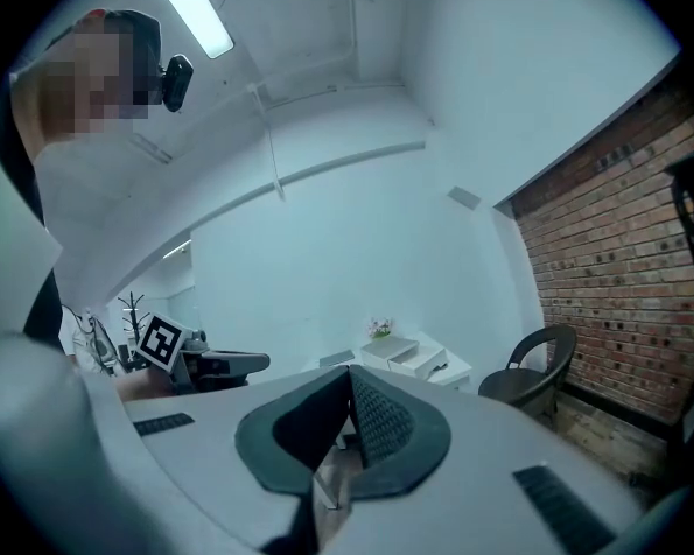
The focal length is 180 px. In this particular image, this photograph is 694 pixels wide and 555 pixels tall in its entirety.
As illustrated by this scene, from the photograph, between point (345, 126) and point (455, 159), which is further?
point (345, 126)

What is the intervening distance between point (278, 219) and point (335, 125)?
3.224ft

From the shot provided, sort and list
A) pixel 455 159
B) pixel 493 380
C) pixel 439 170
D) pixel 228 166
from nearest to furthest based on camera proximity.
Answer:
pixel 493 380 < pixel 455 159 < pixel 439 170 < pixel 228 166

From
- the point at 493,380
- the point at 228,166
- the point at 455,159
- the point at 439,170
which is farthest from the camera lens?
the point at 228,166

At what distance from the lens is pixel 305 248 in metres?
1.245

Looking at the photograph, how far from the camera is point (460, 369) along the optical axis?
0.529 meters

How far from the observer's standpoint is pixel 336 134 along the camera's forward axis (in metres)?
1.251

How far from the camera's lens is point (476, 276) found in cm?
110.8

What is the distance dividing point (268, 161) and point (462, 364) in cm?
188.6

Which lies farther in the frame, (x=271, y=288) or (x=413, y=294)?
(x=271, y=288)

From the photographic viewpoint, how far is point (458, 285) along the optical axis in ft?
3.665

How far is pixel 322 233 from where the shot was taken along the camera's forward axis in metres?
1.242

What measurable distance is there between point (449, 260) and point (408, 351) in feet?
2.505

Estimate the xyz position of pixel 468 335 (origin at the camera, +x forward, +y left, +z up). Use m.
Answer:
(1.078, -0.870, -0.414)

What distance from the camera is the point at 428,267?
1150 millimetres

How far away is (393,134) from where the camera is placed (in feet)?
3.947

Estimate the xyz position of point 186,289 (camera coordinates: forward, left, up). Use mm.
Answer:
(2683, 3080, -225)

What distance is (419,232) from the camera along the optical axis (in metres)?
1.177

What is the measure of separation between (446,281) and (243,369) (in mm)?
1247

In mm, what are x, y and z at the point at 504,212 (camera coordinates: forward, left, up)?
(968, -1128, 470)

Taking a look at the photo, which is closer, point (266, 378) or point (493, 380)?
point (493, 380)

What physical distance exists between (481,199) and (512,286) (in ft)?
2.112

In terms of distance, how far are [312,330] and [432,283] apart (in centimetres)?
89.6
